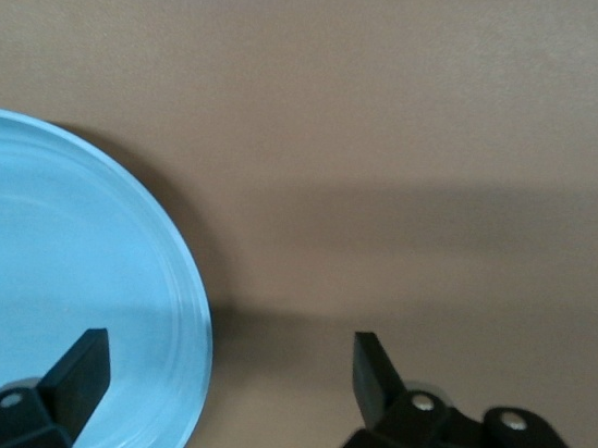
Query: Teleop check — nudging the hand 0.02m forward, would it still be short of the blue plate seen at <40, 244>?
Result: yes
Query: Should the end effector go left or right so it's aligned with the blue plate seen at <40, 244>?
Result: left
Query: For alignment with the blue plate seen at <40, 244>, how much vertical motion in the tool frame does the gripper need? Use metres.
Result: 0.031m up
